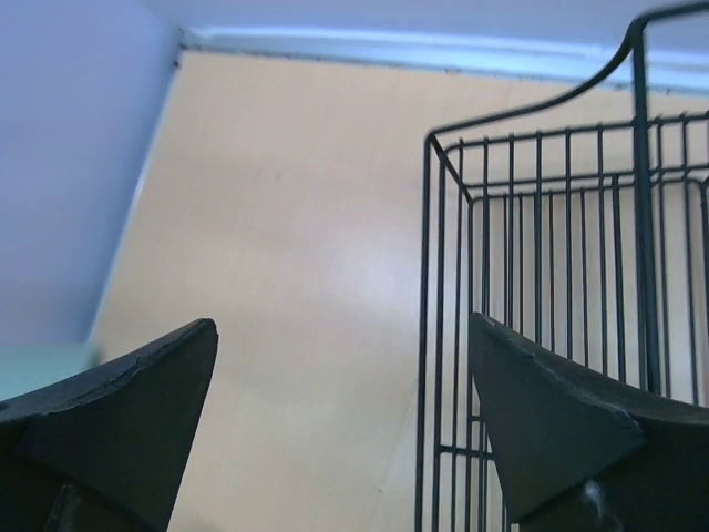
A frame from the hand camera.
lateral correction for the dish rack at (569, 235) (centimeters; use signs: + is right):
+19.5
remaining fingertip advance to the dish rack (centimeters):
18.8
